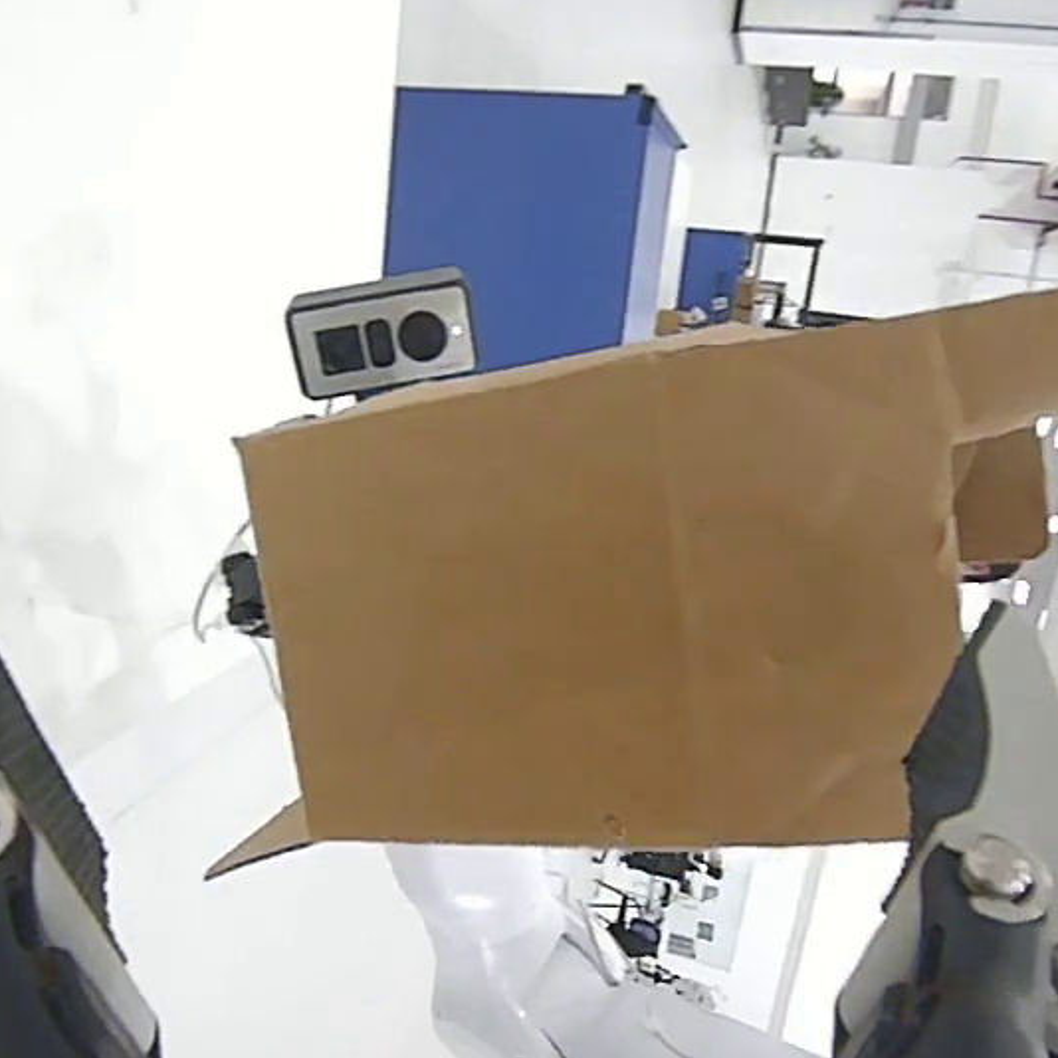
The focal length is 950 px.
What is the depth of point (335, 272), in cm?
65.9
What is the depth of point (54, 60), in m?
0.387
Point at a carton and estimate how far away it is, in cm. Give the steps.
Position in the image: (617, 595)
Edge pixels: (661, 342), (724, 845)
Apparent span = sqrt((724 - 661)^2 + (845 - 342)^2) = 507 px
Real span ≈ 8.1 cm
Depth = focal length * real span / apparent span = 950 * 8.1 / 507 = 15.2 cm
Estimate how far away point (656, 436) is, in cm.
14.5
